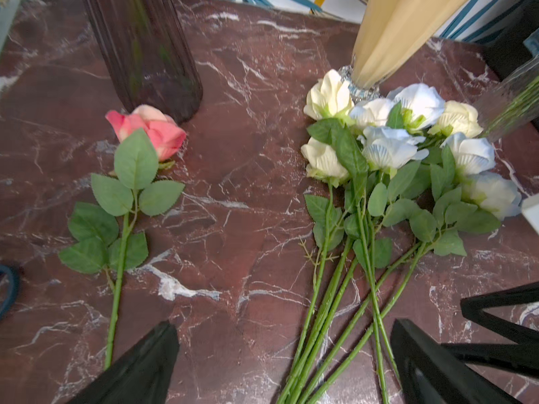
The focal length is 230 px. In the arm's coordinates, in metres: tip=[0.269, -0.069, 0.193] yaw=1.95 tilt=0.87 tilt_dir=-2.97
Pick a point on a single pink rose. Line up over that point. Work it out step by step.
Single pink rose: at (152, 131)
Spot straight below the gripper: (245, 308)
Offset right in the picture ≈ -0.118 m
Offset up in the picture ≈ 0.170 m
Picture right, in the arm's axes = (cos(yaw), sin(yaw)) = (cos(1.95), sin(1.95)) = (-0.370, 0.929)
Picture up, in the arm's axes = (-sin(yaw), cos(yaw)) = (-0.929, -0.370)
Move = offset right * picture right + offset up * picture up = -0.118 * (-0.370, 0.929) + 0.170 * (-0.929, -0.370) = (-0.114, -0.173) m
Target = tip + move = (0.269, -0.069) + (-0.114, -0.173) = (0.155, -0.242) m
Distance to move = sqrt((-0.114)^2 + (-0.173)^2) = 0.207 m
Lined up to begin with (within 0.02 m)? 0.207 >= 0.02, so no
